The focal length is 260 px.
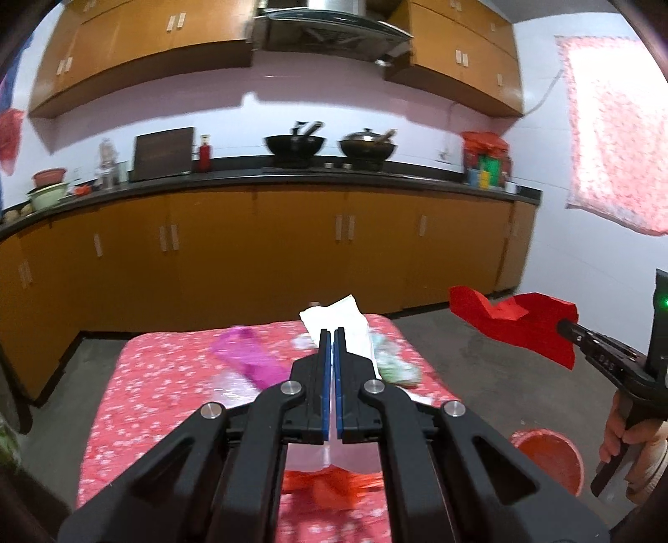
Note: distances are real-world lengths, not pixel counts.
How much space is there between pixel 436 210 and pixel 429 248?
20.5cm

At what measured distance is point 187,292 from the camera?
1030 millimetres

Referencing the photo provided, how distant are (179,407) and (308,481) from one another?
0.219 metres

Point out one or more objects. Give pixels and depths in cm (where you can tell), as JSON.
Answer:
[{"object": "red flowered cloth", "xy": [142, 396], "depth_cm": 27.7}, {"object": "red trash basket", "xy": [548, 457]}, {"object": "pink bag", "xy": [246, 361]}]

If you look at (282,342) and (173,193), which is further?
(173,193)

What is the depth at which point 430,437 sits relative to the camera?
6.5 centimetres

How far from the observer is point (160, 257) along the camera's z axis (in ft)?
3.072

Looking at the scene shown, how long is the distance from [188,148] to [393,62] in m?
1.412

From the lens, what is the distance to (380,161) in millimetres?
1303

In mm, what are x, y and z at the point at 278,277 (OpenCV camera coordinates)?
(-246, 25, 1133)

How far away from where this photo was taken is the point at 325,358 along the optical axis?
0.324 feet

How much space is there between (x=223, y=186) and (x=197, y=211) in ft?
0.484

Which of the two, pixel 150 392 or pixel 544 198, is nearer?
pixel 150 392

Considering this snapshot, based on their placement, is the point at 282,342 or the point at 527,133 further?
the point at 527,133

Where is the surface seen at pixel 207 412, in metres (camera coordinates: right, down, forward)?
(-0.038, 0.042, 0.062)

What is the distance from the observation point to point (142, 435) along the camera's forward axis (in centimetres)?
21.8

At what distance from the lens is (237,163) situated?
4.497 ft

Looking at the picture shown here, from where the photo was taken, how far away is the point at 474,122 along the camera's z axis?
5.551 feet
